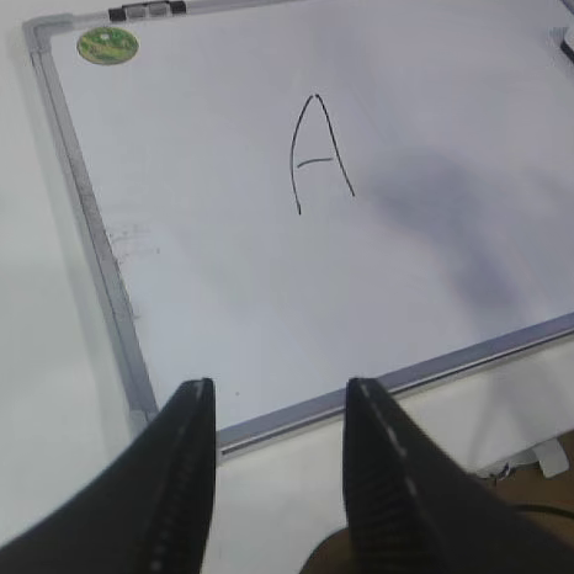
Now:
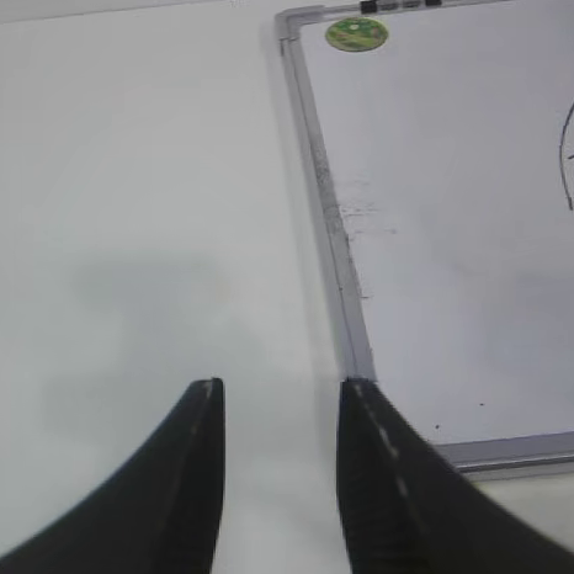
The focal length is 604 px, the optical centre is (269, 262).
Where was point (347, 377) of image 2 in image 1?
[127, 394]
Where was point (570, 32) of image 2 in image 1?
[297, 42]
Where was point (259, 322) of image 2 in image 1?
[40, 355]
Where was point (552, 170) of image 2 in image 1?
[285, 179]
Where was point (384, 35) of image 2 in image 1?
[135, 46]
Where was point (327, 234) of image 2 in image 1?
[97, 260]
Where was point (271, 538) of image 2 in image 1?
hidden
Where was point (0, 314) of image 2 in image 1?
out of view
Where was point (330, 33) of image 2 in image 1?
[82, 44]
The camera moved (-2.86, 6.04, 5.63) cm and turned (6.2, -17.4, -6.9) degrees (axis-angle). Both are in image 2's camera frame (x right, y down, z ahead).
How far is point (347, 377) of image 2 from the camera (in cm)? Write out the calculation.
In image 1: (127, 394)
Lens distortion: small
Corrected for the turn = (127, 394) rotated by (-6.2, 17.4, 6.9) degrees = (293, 453)
Parallax in y = 453 - 377 = 76 px
Pixels from centre = 453 - 262 = 191 px
Depth = (focal length · move down - pixels from centre · move ahead) / parallax = (604 · 6.04 - 191 · 5.63) / 76 = (3648.16 - 1075.33) / 76 = 2572.83 / 76 = 33.9 cm
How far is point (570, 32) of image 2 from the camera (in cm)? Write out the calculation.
In image 1: (297, 42)
Lens distortion: small
Corrected for the turn = (297, 42) rotated by (-6.2, 17.4, 6.9) degrees = (509, 118)
Parallax in y = 118 - 32 = 86 px
Pixels from centre = 118 - 262 = -144 px
Depth = (focal length · move down - pixels from centre · move ahead) / parallax = (604 · 6.04 - (-144) · 5.63) / 86 = (3648.16 - (-810.72)) / 86 = 4458.88 / 86 = 51.8 cm
